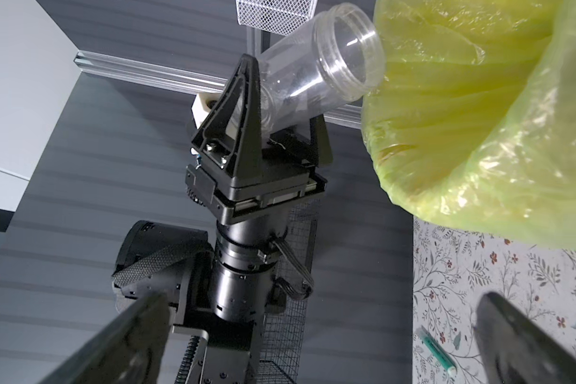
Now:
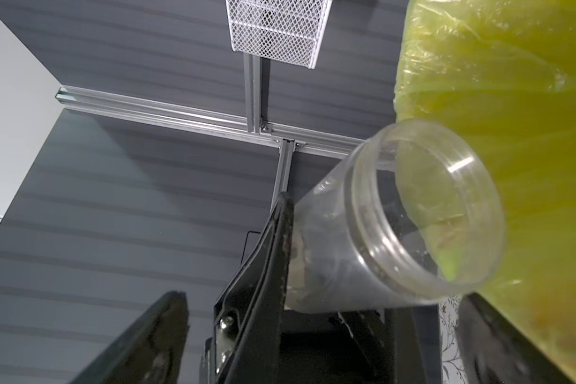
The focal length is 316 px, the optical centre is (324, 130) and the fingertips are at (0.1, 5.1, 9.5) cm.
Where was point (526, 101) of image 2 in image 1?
[458, 71]
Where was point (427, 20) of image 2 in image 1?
[390, 7]
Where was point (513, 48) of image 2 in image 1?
[450, 31]
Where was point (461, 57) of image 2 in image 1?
[412, 37]
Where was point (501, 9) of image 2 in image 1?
[442, 1]
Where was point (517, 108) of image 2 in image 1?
[450, 75]
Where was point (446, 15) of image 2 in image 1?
[404, 4]
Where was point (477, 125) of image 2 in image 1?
[421, 88]
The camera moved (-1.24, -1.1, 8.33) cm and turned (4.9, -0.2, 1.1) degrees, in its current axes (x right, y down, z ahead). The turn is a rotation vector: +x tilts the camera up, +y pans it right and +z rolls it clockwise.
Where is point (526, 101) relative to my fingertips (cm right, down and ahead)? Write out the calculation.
In image 1: (458, 71)
Lens distortion: small
With the camera's turn undone = (458, 71) rotated by (-4.9, 0.2, -1.1) degrees = (457, 96)
Parallax in x = 457 - 526 = -69 px
Pixels from centre = 457 - 324 = 133 px
Depth = (focal length * move right - pixels from centre * move ahead) / parallax = (316 * (-1.24) - 133 * 8.33) / (-69) = (-391.84 - 1107.89) / (-69) = -1499.73 / (-69) = 21.7 cm
Right of the camera ≈ 13.9 cm
Down from the camera ≈ -1.8 cm
Offset = (right, down, depth) - fingertips = (13.9, -1.8, 21.7) - (0.1, 5.1, 9.5) = (13.8, -6.9, 12.2) cm
Would closing now pinch that exact spot? no
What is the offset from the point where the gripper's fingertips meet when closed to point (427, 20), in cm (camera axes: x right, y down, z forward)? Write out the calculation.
In image 1: (390, 7)
Lens distortion: small
With the camera's turn undone = (390, 7) rotated by (-4.9, 0.2, -1.1) degrees = (387, 36)
Parallax in x = 387 - 427 = -40 px
Pixels from centre = 387 - 324 = 63 px
Depth = (focal length * move right - pixels from centre * move ahead) / parallax = (316 * (-1.24) - 63 * 8.33) / (-40) = (-391.84 - 524.79) / (-40) = -916.63 / (-40) = 22.9 cm
Right of the camera ≈ 7.5 cm
Down from the camera ≈ -7.4 cm
Offset = (right, down, depth) - fingertips = (7.5, -7.4, 22.9) - (0.1, 5.1, 9.5) = (7.4, -12.5, 13.4) cm
Would closing now pinch that exact spot? no
